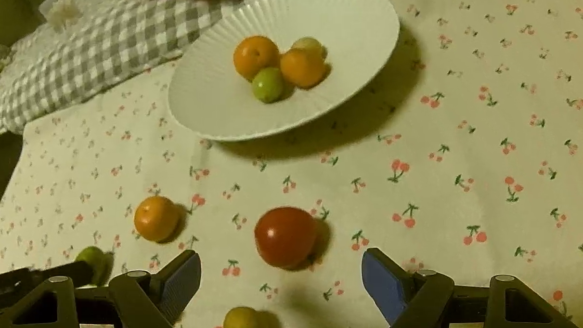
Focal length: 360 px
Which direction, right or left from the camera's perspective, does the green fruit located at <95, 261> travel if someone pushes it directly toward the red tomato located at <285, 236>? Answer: Right.
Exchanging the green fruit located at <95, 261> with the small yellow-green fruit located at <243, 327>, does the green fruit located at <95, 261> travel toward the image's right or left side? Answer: Right.
